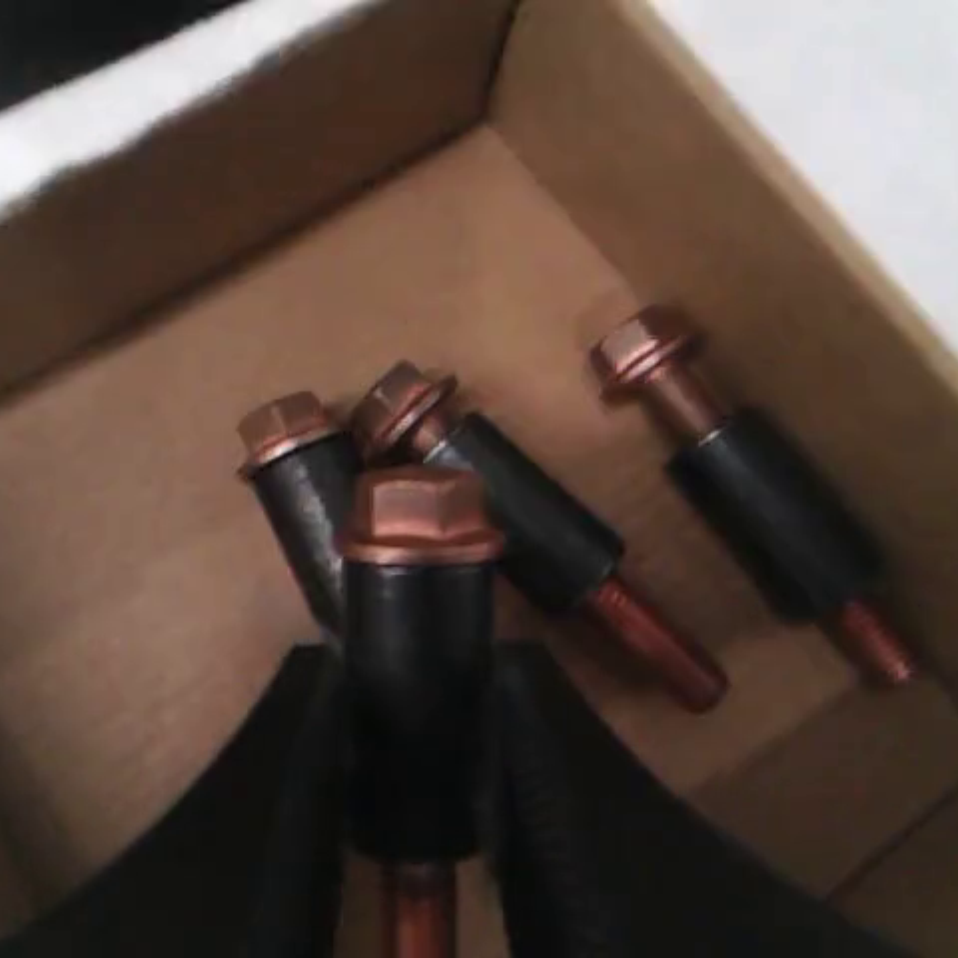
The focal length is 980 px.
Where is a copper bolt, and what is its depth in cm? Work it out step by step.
Location: (418, 513)
Edges: (352, 514), (485, 514)
Span in the image = 485 - 352 = 133 px
Physical span ~ 1.5 cm
Depth = focal length * physical span / span in the image = 980 * 1.5 / 133 = 11.1 cm
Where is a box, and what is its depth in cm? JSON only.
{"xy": [36, 603], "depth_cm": 17.4}
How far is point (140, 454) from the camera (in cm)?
18.3
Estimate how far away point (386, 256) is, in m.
0.194
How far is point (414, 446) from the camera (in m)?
0.166
